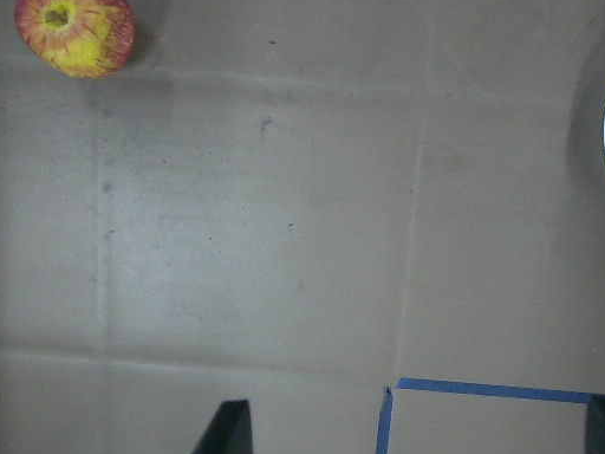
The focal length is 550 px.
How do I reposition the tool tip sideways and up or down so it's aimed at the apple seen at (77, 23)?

20.7 cm left, 16.1 cm up

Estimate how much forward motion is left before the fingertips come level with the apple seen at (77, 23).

~21.1 cm

